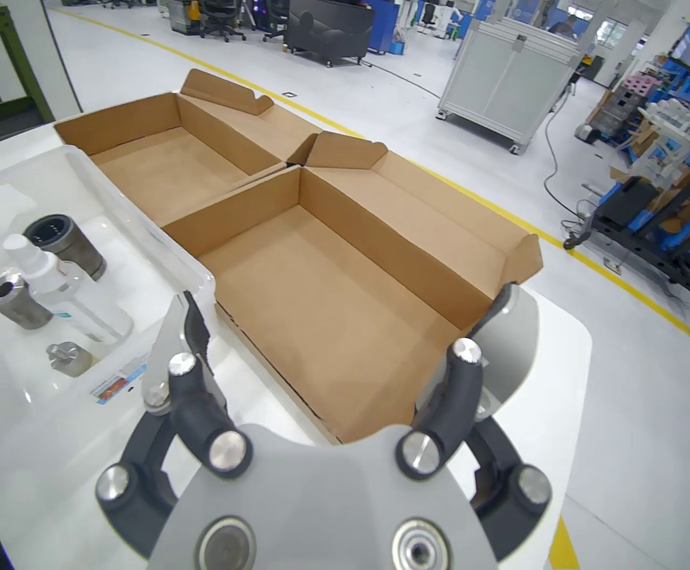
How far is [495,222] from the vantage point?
462 mm

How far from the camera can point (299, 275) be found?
1.140ft

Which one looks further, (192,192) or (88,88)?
(88,88)

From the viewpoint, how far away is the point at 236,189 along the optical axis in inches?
13.04

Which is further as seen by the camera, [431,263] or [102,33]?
[102,33]

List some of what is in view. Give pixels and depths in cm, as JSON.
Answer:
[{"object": "open brown cardboard box", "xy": [399, 228], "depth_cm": 33.6}, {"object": "white spray bottle", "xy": [67, 300], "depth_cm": 19.7}, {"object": "dark steel sleeve", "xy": [64, 245], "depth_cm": 25.2}]

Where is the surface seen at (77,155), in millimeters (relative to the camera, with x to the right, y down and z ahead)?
(-306, -143, 287)

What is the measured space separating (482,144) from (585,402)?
92.32 inches

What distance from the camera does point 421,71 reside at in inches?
164.21

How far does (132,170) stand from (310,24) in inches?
155.46

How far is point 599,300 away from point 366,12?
13.720 ft

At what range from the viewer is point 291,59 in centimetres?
329.0

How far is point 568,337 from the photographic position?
1.166 feet

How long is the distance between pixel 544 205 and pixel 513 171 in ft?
1.540

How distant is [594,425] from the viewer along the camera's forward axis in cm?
90.9

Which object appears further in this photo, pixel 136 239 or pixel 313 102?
pixel 313 102

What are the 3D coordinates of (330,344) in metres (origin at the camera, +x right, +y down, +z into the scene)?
(-0.006, 0.079, 0.295)

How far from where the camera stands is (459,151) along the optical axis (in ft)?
7.292
